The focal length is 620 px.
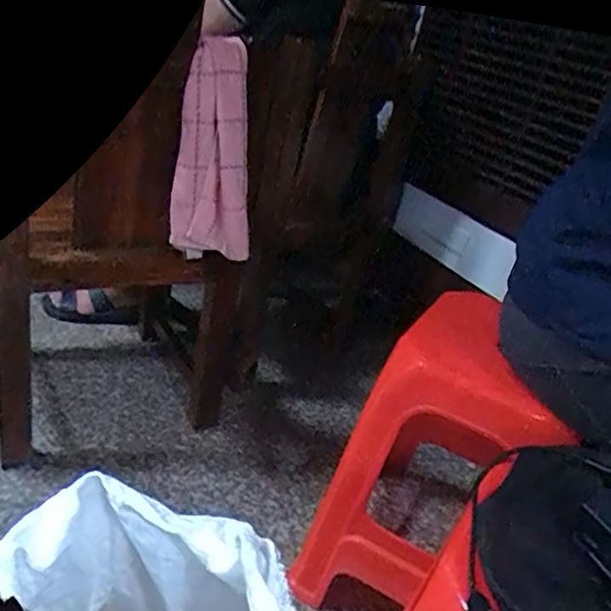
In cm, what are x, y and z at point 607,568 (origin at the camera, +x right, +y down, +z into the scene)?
(24.9, 21.7, 51.3)

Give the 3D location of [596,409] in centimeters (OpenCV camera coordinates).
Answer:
(35.3, 12.6, 75.5)

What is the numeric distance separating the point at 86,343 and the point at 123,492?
0.907 meters

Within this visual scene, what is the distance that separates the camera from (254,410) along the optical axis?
1.368 metres

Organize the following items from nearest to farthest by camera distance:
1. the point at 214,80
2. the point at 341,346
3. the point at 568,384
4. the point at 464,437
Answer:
the point at 568,384
the point at 214,80
the point at 464,437
the point at 341,346

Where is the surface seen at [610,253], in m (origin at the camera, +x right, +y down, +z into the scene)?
(0.315, -0.054, 0.643)

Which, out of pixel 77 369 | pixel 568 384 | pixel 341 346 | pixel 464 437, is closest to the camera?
pixel 568 384

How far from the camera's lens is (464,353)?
2.787ft

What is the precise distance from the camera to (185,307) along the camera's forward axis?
4.725 feet

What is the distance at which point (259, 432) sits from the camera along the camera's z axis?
1.305 m

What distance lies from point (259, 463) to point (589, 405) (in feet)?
2.183

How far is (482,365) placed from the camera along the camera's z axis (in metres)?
0.831

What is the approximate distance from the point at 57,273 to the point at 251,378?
0.544m

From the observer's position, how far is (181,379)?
1.367m

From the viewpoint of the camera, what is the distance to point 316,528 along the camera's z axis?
0.967 m

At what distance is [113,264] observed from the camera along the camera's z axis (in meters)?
1.010

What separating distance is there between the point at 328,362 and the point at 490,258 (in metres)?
0.470

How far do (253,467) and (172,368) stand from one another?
12.50 inches

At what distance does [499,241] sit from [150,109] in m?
0.713

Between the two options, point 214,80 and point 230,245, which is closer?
point 214,80

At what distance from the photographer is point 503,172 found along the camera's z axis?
1259 millimetres

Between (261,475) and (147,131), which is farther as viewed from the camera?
(261,475)

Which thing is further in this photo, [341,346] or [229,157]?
[341,346]
